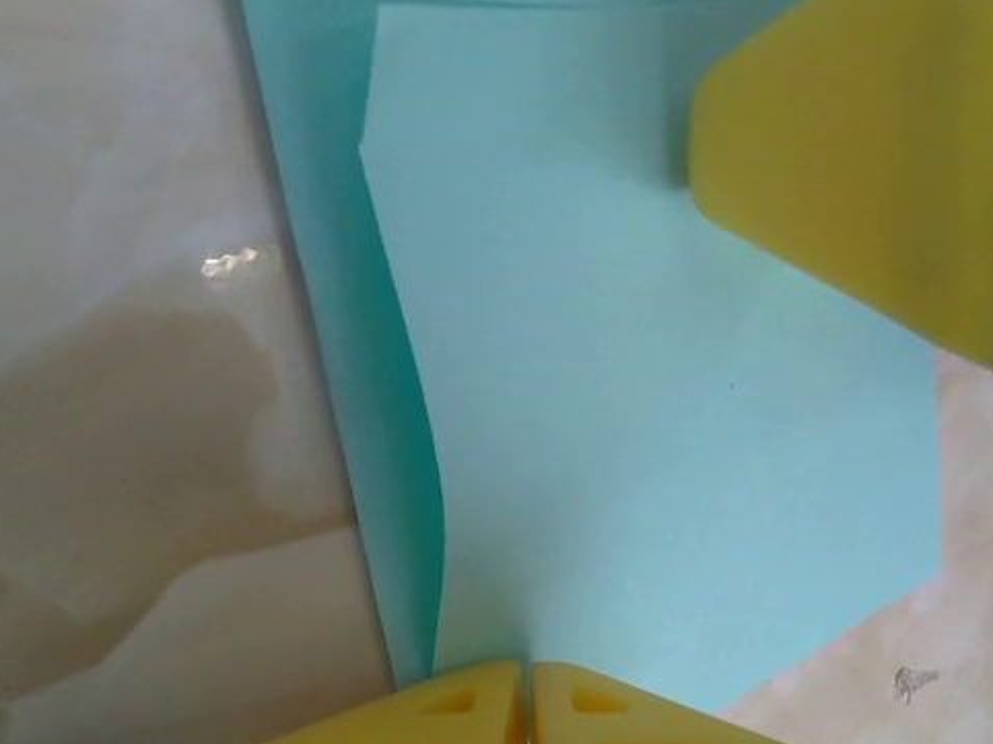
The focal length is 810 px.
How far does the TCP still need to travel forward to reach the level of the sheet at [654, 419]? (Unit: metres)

0.019

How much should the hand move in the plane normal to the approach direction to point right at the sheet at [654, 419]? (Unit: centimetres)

right by 1.6, up by 2.7

